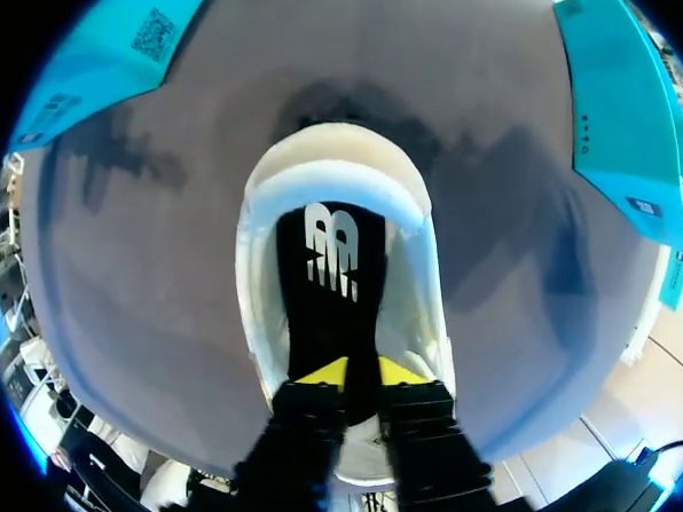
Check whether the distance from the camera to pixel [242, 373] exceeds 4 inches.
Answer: Yes.
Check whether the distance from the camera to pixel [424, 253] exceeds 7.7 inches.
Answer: No.
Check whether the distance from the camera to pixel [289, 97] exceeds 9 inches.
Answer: No.
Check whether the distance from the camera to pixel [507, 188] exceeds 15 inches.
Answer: No.
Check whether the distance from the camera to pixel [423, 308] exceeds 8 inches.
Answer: No.
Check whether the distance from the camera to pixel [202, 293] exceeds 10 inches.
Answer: No.
